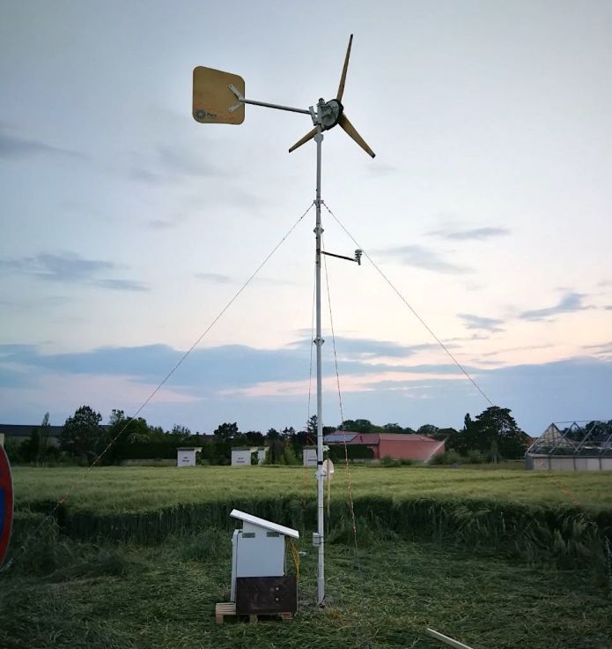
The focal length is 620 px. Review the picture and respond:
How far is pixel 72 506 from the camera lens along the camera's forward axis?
43.0 feet

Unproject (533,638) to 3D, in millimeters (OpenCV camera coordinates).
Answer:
(2672, 3692, 7320)

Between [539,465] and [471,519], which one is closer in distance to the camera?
[471,519]

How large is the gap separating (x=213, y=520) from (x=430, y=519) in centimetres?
461

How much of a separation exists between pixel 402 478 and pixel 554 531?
819 centimetres

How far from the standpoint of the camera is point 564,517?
11.6m

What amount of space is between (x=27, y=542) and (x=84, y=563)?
150cm

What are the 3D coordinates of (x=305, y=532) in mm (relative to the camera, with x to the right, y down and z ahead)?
(-19, 4461, 13391)

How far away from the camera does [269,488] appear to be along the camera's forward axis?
50.2ft

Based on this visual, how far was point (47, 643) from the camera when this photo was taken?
682 cm

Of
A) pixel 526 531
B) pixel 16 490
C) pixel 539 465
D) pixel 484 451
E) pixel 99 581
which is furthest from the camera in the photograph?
pixel 484 451

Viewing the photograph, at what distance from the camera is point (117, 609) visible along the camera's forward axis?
324 inches

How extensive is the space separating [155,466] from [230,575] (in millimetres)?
24349

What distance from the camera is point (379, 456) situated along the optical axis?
35219 millimetres

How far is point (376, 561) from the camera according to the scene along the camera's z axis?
1110cm

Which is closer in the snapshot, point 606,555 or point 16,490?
point 606,555

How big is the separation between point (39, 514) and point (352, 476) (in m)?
10.9

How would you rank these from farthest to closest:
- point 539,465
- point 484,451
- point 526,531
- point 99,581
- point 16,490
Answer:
point 484,451, point 539,465, point 16,490, point 526,531, point 99,581

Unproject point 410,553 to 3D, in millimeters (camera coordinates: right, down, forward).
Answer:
(1972, 4299, 11711)

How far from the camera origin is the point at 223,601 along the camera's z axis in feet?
28.2

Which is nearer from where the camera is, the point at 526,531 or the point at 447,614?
the point at 447,614

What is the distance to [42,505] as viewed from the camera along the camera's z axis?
13539 mm

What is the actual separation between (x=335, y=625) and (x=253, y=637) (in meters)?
1.04
